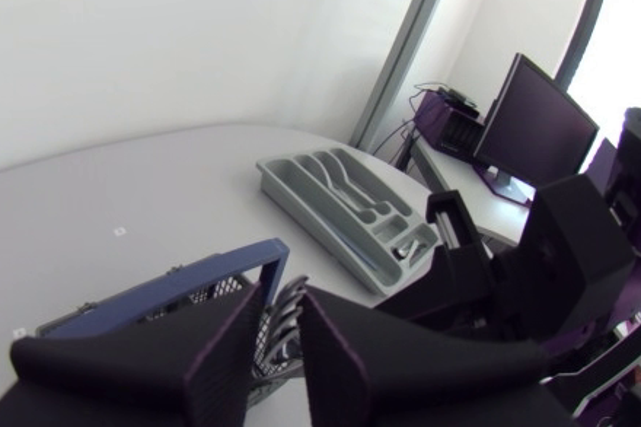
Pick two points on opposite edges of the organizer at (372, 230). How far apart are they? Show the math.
Real span ≈ 35.4 cm
Opposite edges: (289, 154), (414, 270)
Span in the image = √((414 − 289)² + (270 − 154)²) = 171 px
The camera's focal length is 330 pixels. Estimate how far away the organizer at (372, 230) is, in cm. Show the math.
Depth = focal length × real span / span in the image = 330 × 35.4 / 171 = 68.3 cm
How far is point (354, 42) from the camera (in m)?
1.03
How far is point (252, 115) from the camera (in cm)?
95.0
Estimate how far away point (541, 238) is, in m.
0.10
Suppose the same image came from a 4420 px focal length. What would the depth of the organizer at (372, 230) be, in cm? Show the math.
Depth = focal length × real span / span in the image = 4420 × 35.4 / 171 = 915.0 cm
